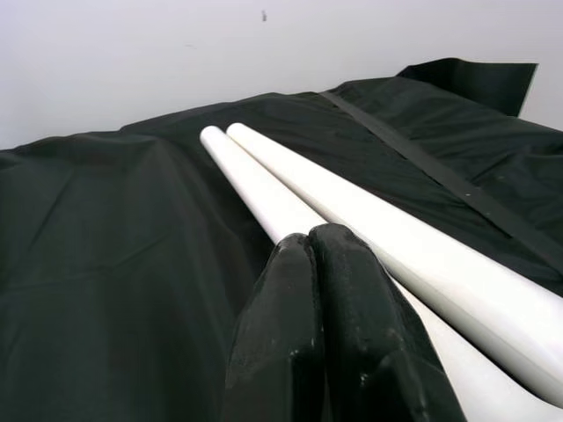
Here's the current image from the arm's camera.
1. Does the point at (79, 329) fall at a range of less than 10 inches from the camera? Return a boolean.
true
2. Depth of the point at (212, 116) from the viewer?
around 16.9 inches
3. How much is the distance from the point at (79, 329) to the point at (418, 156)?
around 10.4 inches
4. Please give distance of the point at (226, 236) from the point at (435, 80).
around 14.3 inches
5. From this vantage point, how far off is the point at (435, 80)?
around 17.6 inches
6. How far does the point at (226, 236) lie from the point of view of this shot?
around 9.1 inches
